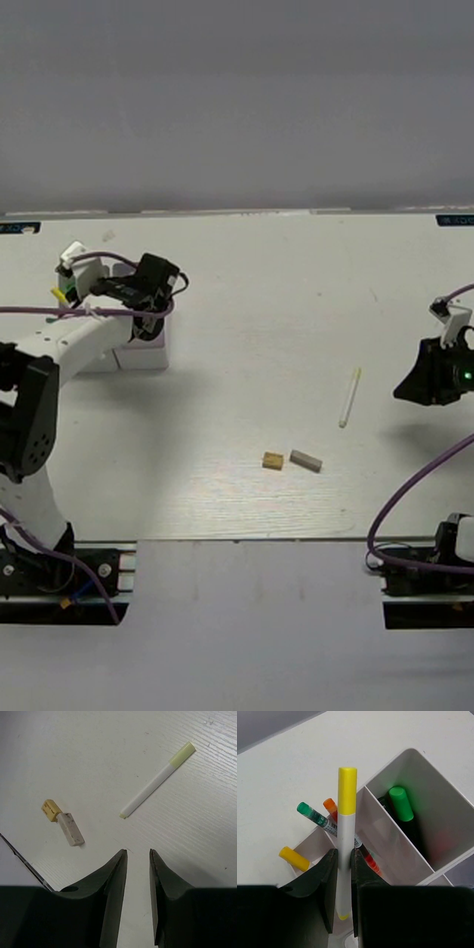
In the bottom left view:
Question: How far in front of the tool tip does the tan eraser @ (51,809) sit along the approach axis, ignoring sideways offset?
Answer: ~14.2 centimeters

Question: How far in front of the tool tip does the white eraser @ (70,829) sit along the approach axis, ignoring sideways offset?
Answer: ~10.5 centimeters

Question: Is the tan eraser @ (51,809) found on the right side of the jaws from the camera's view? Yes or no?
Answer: no

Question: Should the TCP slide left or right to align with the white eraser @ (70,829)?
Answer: left

